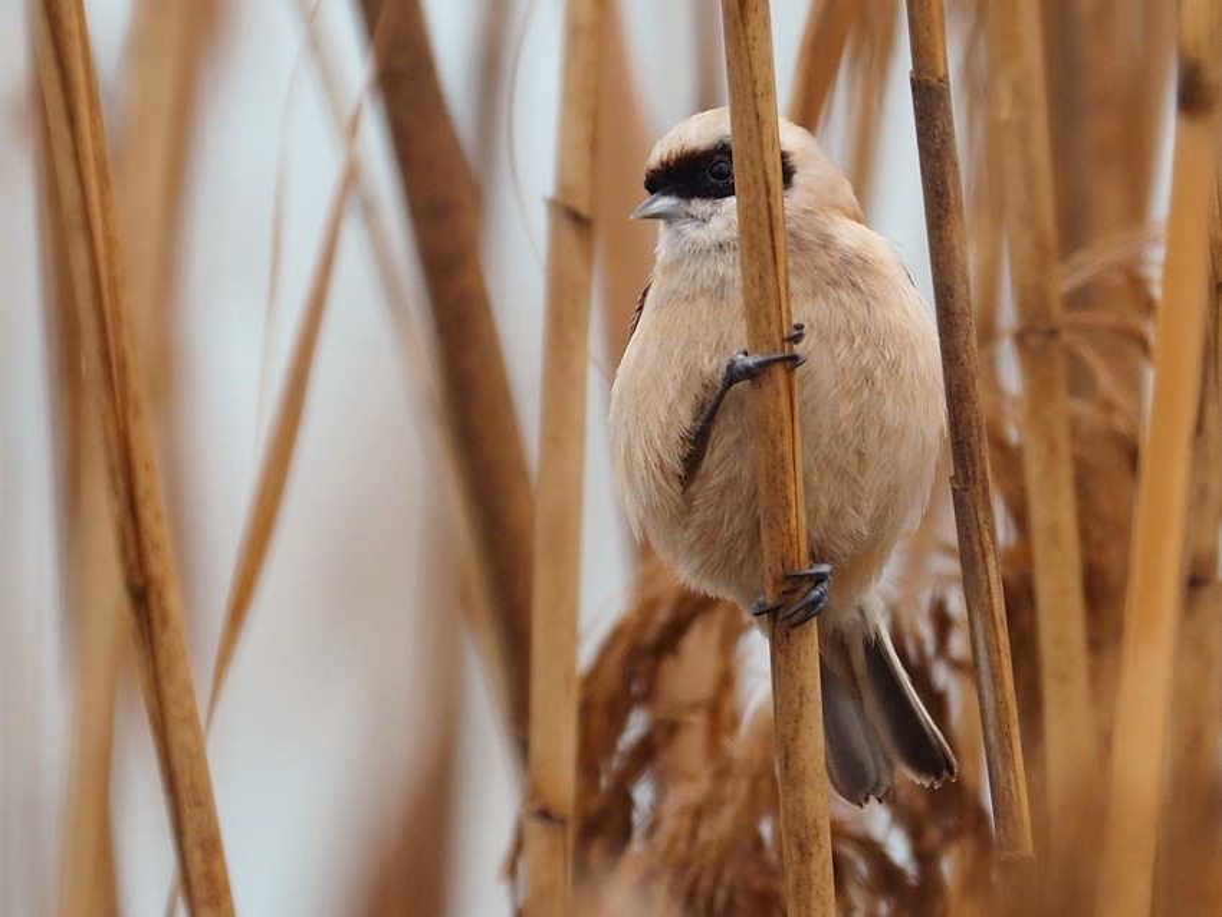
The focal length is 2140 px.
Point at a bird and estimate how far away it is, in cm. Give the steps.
Location: (838, 430)
Edge pixels: (706, 114), (879, 798)
Apparent size = √((879 - 706)² + (798 - 114)²) = 706 px
True size ≈ 10.3 cm
Distance from the camera = focal length × true size / apparent size = 2140 × 10.3 / 706 = 31.2 cm
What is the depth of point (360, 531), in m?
0.376
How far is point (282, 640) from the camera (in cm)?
37.5
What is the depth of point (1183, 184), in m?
0.268
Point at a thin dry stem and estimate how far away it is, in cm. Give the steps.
Location: (285, 429)
Edge pixels: (212, 717), (363, 92)
Apparent size = √((363 - 212)² + (717 - 92)²) = 643 px
True size ≈ 9.0 cm
Distance from the camera = focal length × true size / apparent size = 2140 × 9.0 / 643 = 30.0 cm
